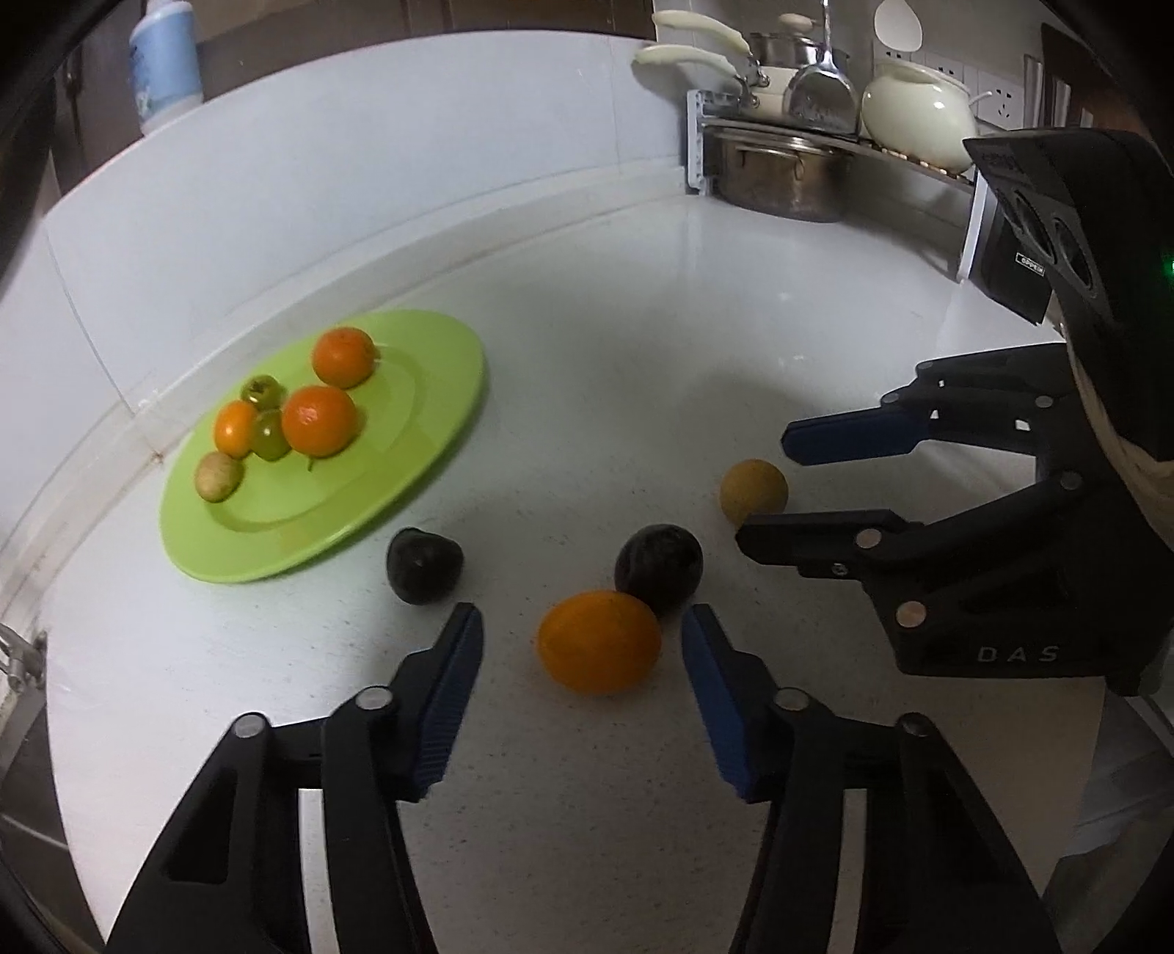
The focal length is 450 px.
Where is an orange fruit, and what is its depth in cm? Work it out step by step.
Pixel: (596, 643)
Opposite edges: (536, 642), (660, 642)
Apparent size = 660 - 536 = 124 px
True size ≈ 3.5 cm
Distance from the camera = focal length · true size / apparent size = 450 · 3.5 / 124 = 12.7 cm
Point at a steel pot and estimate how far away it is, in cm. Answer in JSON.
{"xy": [789, 177], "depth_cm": 41.0}
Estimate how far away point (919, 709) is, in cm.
10.8
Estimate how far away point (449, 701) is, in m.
0.083
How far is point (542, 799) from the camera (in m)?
0.109
